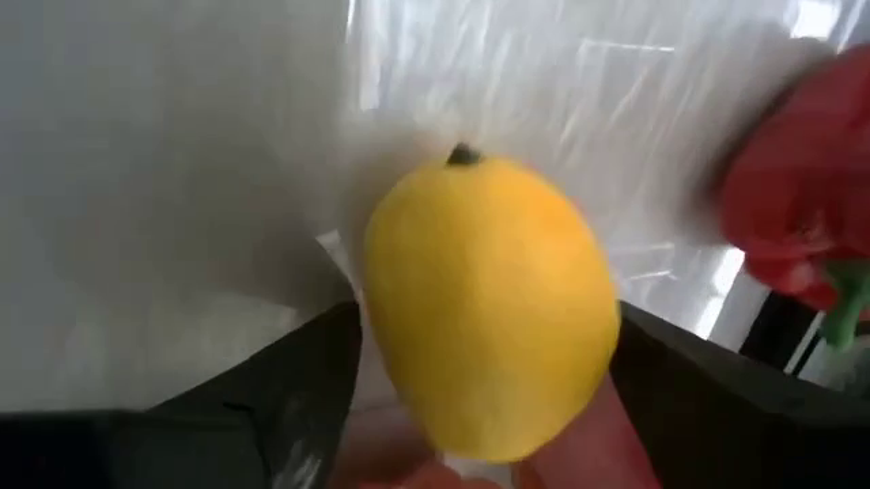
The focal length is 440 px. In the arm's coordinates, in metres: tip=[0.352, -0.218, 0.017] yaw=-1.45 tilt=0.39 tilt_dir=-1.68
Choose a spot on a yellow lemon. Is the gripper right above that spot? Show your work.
Yellow lemon: at (491, 299)
Spot straight below the gripper: (481, 322)
Error right in the picture ≈ -0.012 m (as if seen from straight overhead; perspective puts the point's pixel right of the landing spot)
Error up in the picture ≈ 0.025 m
Picture right, in the arm's axes = (cos(yaw), sin(yaw)) = (cos(-1.45), sin(-1.45)) = (0.121, -0.993)
Picture up, in the arm's axes = (-sin(yaw), cos(yaw)) = (0.993, 0.121)
Move = error right × picture right + error up × picture up = -0.012 × (0.121, -0.993) + 0.025 × (0.993, 0.121) = (0.023, 0.015) m
New position = tip + move = (0.352, -0.218) + (0.023, 0.015) = (0.375, -0.203) m
Distance to move = √(0.023² + 0.015²) = 0.027 m
Lined up (within 0.02 m)? 0.027 ≥ 0.02, so no
